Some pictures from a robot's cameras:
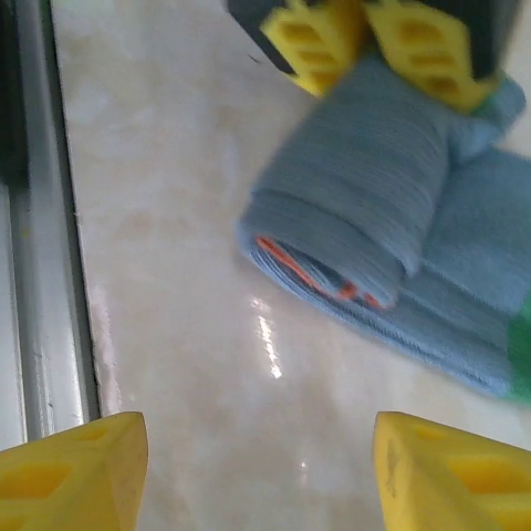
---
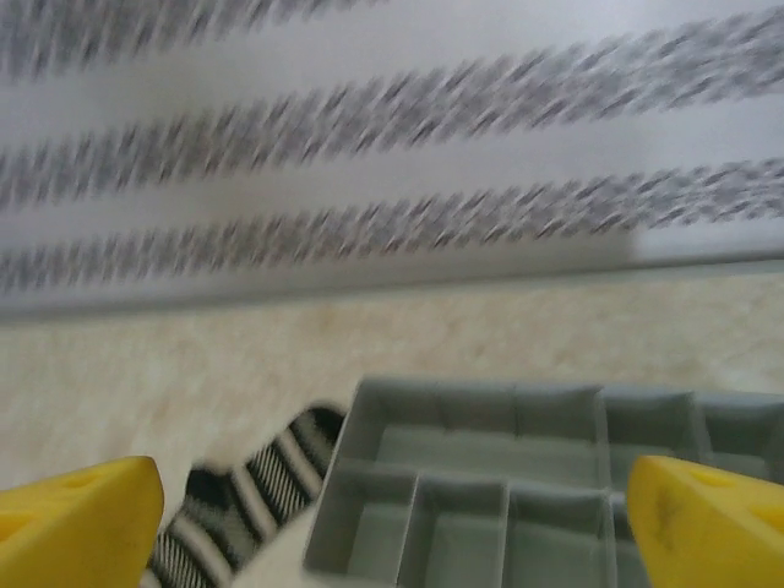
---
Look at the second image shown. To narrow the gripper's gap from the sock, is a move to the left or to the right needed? Left.
